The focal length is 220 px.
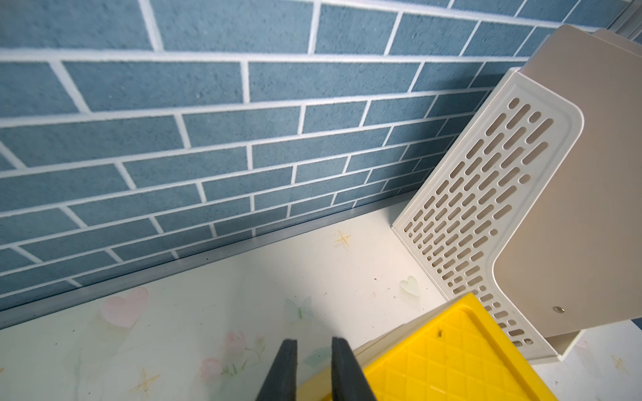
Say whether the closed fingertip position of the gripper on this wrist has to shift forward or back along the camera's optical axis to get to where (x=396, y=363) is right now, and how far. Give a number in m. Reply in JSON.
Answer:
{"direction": "forward", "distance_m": 0.017}

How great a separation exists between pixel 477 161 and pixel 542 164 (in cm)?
6.2

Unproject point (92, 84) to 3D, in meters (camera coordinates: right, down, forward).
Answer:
(-0.159, -0.089, 0.162)

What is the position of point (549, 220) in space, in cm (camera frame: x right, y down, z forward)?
(26.2, 0.5, 24.9)

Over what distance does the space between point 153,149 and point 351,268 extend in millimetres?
307

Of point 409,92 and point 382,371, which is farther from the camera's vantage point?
point 409,92

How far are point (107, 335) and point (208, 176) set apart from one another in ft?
0.720

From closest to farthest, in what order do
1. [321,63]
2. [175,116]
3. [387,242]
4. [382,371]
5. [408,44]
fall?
[382,371] → [175,116] → [321,63] → [408,44] → [387,242]

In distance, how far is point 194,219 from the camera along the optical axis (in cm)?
30.9

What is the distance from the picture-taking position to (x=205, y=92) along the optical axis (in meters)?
0.197

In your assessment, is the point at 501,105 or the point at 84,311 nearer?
the point at 501,105

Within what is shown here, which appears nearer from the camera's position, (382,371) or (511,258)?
(382,371)

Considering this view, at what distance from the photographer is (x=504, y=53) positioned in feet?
1.074

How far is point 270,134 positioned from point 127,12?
13.8cm

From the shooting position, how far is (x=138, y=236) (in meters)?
0.289

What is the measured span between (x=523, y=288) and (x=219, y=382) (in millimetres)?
399

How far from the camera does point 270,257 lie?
14.37 inches

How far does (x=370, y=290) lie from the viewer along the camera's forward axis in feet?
1.191

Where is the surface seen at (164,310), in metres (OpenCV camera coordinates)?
(-0.198, 0.118, 0.299)

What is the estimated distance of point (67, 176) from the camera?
20.1cm

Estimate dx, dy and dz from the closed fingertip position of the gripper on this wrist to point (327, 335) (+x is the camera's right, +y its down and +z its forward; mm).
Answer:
(19, 107, 220)

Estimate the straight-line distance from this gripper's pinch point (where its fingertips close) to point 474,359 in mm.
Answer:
91

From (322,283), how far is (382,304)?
0.324ft

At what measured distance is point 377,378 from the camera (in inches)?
4.16

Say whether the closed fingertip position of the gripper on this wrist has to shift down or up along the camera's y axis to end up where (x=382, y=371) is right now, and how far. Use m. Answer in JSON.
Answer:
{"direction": "down", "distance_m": 0.020}

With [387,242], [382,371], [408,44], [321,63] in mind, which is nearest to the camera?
[382,371]

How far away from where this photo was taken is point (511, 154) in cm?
25.5
